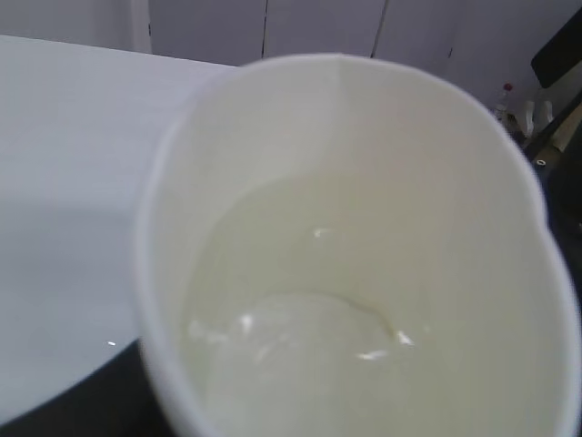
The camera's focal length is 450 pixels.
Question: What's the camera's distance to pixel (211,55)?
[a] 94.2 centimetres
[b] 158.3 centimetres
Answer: b

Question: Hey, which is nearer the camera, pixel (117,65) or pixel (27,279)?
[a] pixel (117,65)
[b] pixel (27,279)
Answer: b

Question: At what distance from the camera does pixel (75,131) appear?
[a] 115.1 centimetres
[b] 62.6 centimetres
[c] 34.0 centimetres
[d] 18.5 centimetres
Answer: c

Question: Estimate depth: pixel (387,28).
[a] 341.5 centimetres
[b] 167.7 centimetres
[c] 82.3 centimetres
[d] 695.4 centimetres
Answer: b

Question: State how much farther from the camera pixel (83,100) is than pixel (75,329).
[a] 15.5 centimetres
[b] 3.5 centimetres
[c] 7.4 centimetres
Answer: a

